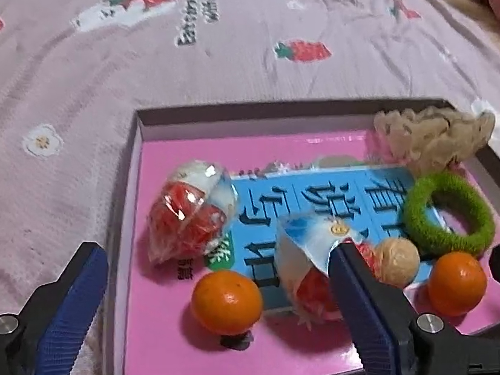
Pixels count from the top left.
In three-dimensional space, how far apart are the tangerine located at [226, 302] and the lilac strawberry-print sheet located at [119, 49]?
Options: 0.163 m | 0.342 m
0.342 m
Where along the depth axis is the lilac strawberry-print sheet located at [119, 49], counting from the camera?
Options: 0.718 m | 0.428 m
0.428 m
Width of the tangerine located at [226, 302] greater than 0.07 m?
Options: No | Yes
No
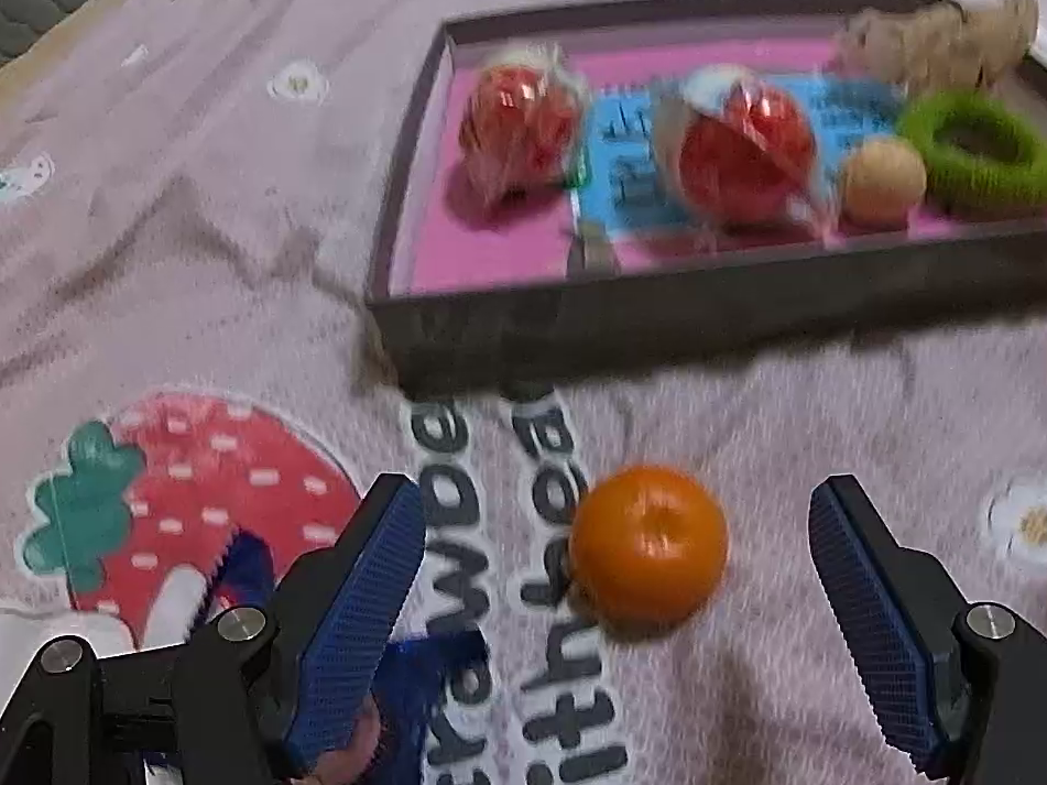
Where along the depth axis is the tangerine located at [646, 545], counting from the camera?
Options: 0.598 m | 0.072 m | 0.146 m | 0.295 m
0.146 m
